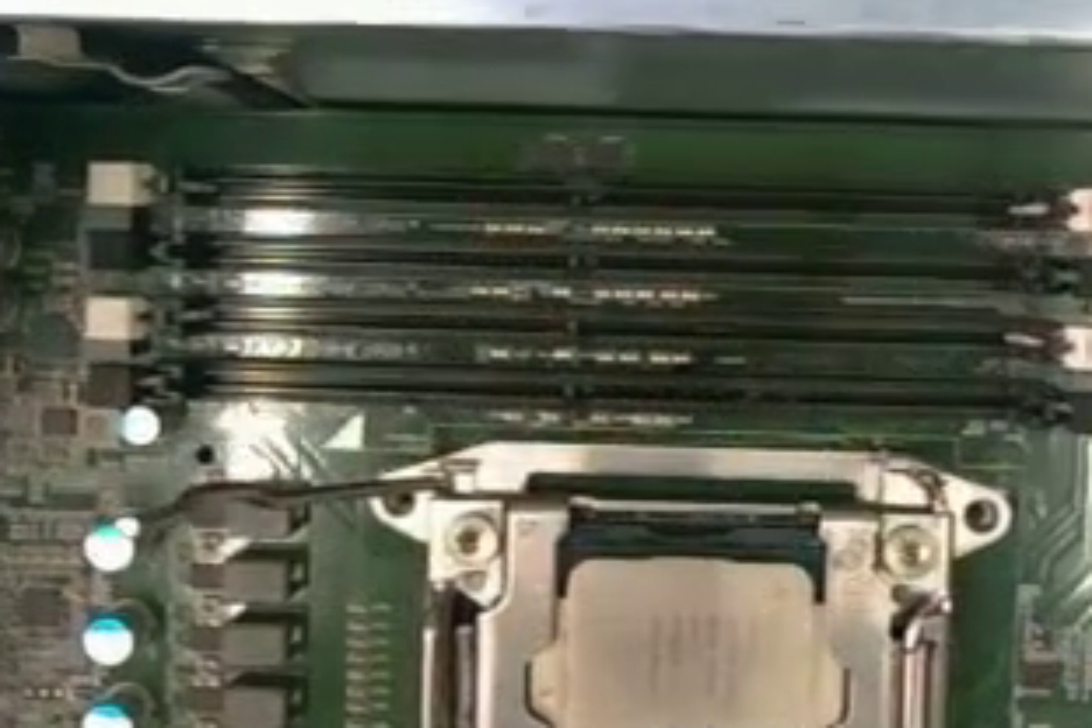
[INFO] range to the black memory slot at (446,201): 23 centimetres.
